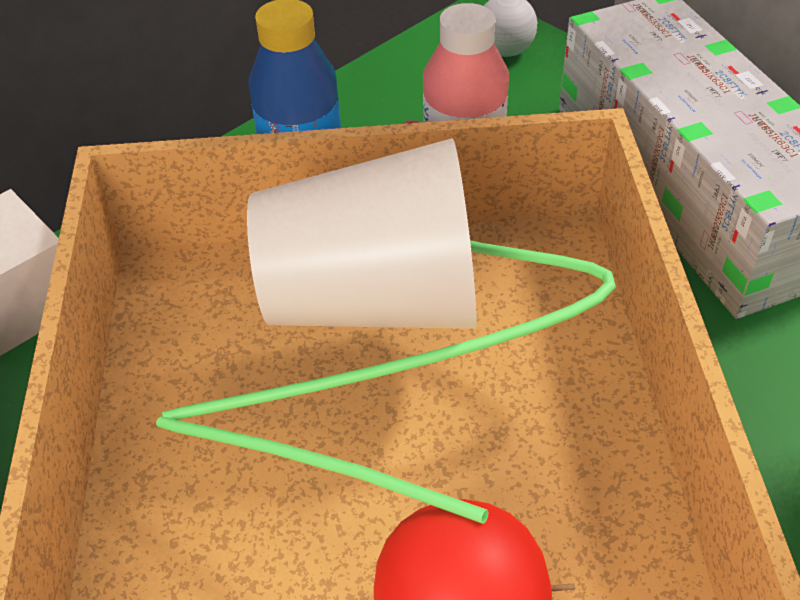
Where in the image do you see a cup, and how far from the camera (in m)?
(366, 245), 0.425 m

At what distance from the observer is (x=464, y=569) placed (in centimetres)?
36.6

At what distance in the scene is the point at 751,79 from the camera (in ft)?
1.871

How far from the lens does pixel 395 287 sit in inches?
16.92

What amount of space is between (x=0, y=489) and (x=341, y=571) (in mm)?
175

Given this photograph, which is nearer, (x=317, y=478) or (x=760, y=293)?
(x=317, y=478)

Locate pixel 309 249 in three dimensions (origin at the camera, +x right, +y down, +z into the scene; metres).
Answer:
(-0.039, -0.022, 0.429)

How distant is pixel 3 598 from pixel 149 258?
255 mm

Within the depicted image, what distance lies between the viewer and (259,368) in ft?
1.727

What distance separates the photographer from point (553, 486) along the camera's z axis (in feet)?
1.556

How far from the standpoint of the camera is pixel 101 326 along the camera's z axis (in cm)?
52.9

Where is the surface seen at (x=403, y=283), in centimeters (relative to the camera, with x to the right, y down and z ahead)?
(0.2, -0.7, 42.8)

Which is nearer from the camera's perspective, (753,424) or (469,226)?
(753,424)

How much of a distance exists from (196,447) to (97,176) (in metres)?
0.164

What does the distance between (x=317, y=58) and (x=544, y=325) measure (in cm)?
19.7

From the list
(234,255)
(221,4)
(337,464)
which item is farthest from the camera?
(221,4)

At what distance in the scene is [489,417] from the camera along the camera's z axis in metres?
0.502

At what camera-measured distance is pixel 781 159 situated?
523mm
